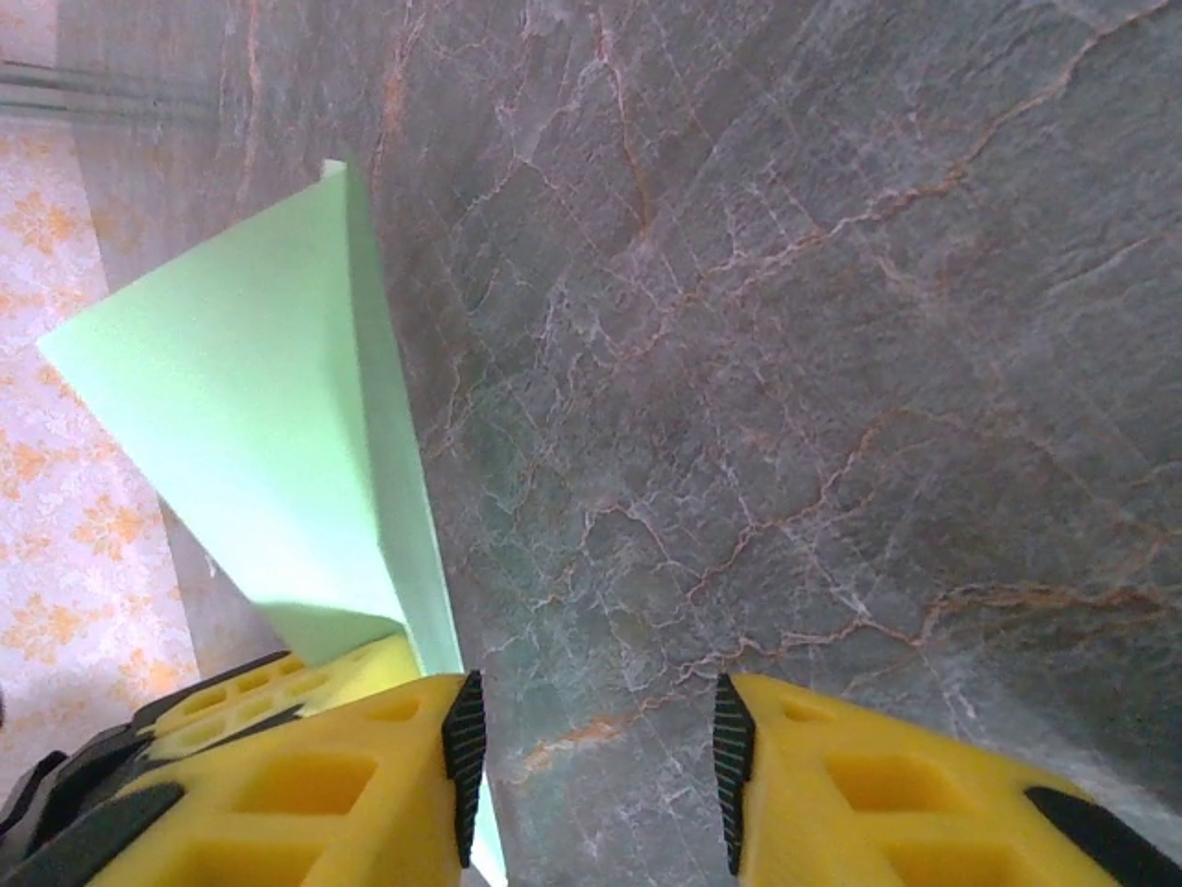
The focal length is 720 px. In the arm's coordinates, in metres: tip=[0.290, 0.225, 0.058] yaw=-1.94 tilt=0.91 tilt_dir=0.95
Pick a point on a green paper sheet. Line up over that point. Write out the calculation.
Green paper sheet: pixel (241, 370)
Going straight down, the gripper lands at: (799, 610)
Error right in the picture ~ -0.106 m
Error up in the picture ~ 0.033 m
Picture right, in the arm's axes = (cos(yaw), sin(yaw)) = (cos(-1.94), sin(-1.94)) = (-0.361, -0.933)
Picture up, in the arm's axes = (-sin(yaw), cos(yaw)) = (0.933, -0.361)
Move = error right * picture right + error up * picture up = -0.106 * (-0.361, -0.933) + 0.033 * (0.933, -0.361) = (0.069, 0.087) m
New position = tip + move = (0.290, 0.225) + (0.069, 0.087) = (0.359, 0.312) m
Length of the move = sqrt(0.069**2 + 0.087**2) = 0.111 m
Lined up already (within 0.02 m)? 0.111 >= 0.02, so no
